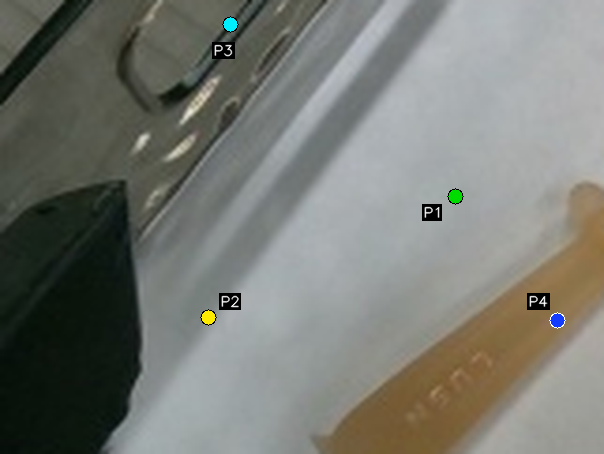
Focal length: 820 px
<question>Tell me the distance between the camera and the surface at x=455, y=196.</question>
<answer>17.7 cm.</answer>
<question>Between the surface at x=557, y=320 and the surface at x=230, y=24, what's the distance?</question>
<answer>My estimate is 8.8 cm.</answer>
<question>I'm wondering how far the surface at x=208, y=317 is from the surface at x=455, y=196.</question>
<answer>Just about 5.9 cm.</answer>
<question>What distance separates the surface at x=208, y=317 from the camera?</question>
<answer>Looks like 17.8 cm.</answer>
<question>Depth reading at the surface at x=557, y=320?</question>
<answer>That's 16.4 cm.</answer>
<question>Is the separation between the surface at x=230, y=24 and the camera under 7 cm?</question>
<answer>No</answer>
